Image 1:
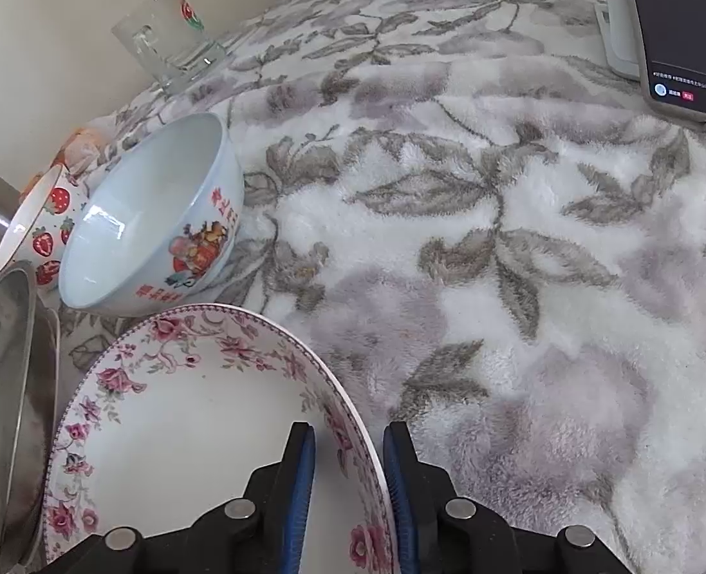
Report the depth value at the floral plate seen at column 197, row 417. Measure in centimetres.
Around 15.1 centimetres.
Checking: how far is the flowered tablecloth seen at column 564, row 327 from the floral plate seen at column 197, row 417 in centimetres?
Around 14.6 centimetres.
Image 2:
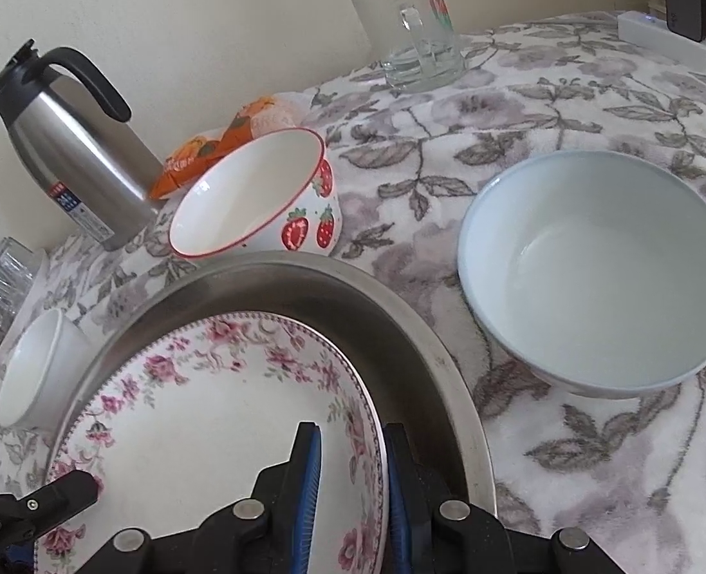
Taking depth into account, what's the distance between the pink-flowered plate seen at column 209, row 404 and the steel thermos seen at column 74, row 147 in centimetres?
Around 35.5 centimetres.
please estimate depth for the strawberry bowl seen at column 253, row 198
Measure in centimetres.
Around 28.7 centimetres.
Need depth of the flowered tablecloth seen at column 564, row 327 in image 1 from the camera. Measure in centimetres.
Around 11.6 centimetres.
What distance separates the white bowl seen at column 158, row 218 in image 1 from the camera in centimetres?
Around 20.1 centimetres.
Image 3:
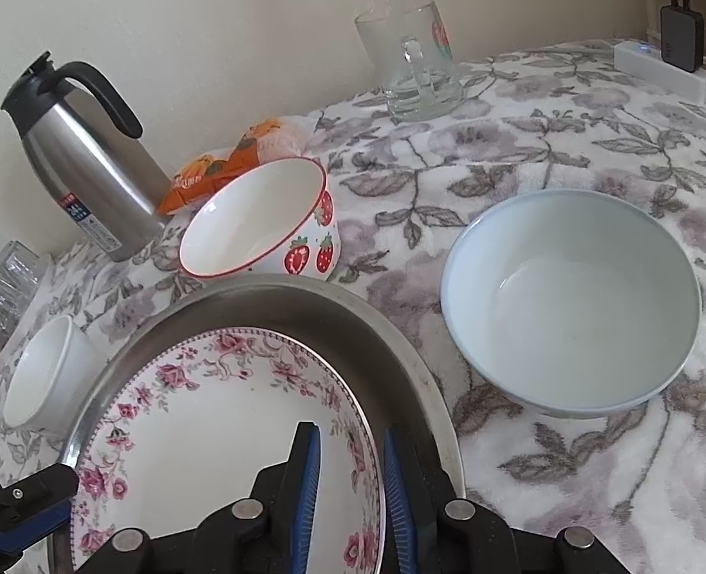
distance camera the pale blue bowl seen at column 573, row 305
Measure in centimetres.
Around 16.9 centimetres.
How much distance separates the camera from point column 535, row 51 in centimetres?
Around 40.9 centimetres.
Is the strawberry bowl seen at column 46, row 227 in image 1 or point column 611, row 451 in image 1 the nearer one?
Point column 611, row 451 in image 1.
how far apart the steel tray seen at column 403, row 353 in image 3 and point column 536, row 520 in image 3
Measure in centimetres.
Around 9.5 centimetres.
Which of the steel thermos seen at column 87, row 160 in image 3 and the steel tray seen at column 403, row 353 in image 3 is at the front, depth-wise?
The steel tray.
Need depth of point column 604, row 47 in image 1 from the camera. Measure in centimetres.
Around 17.3 centimetres.
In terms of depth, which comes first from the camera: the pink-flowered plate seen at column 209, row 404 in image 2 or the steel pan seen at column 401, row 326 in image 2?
The steel pan.
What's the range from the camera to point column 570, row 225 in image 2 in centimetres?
Around 16.2 centimetres.
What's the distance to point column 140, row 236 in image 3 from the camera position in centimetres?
Around 42.7 centimetres.
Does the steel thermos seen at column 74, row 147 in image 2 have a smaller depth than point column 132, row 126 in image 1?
Yes.
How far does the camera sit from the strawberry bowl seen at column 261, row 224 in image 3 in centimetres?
Around 31.1 centimetres.
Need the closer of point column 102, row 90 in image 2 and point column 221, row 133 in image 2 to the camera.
Point column 102, row 90 in image 2.
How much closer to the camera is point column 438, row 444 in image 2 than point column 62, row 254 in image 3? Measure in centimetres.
50.7 centimetres.
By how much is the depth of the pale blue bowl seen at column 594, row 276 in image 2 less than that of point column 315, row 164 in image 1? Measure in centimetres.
4.6 centimetres.
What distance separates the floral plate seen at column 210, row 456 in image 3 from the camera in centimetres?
Around 18.4 centimetres.
